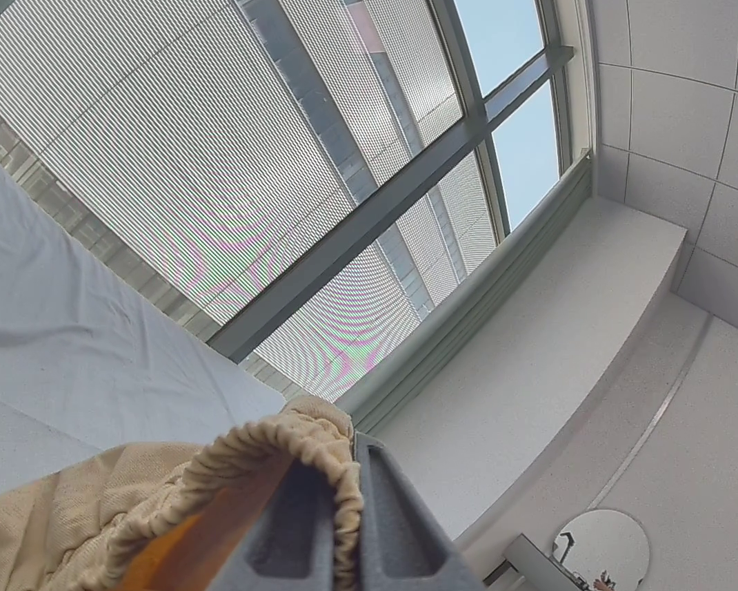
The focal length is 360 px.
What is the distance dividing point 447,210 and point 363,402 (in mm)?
1112

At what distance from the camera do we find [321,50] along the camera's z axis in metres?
1.108

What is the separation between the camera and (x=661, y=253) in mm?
2138

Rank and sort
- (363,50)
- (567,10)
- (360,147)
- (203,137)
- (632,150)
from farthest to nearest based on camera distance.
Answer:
(632,150), (567,10), (360,147), (363,50), (203,137)

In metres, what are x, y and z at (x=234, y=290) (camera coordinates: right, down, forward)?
(-0.539, -0.015, 1.383)

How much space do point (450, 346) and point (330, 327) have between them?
2.746ft

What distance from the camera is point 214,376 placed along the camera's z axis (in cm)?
107.2

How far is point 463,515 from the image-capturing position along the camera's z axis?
1.730m

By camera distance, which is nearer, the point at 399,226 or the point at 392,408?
the point at 399,226

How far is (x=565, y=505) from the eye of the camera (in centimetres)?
218.0

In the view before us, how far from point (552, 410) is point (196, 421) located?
1.856 m

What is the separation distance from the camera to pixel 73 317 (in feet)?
1.896

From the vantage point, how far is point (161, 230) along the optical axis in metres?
1.081

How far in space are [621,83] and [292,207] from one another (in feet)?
7.036

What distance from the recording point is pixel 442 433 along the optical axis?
202.8 centimetres

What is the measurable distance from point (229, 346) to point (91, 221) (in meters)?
0.714

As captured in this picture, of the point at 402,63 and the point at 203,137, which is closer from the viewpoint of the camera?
the point at 203,137

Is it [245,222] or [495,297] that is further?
[495,297]

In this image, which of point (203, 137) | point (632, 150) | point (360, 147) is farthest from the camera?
point (632, 150)

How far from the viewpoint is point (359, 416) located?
1.925 metres

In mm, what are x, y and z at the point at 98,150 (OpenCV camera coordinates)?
(-803, -418, 832)

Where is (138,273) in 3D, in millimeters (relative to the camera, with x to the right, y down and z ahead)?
(-797, -63, 1091)

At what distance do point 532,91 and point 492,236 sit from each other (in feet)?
3.010
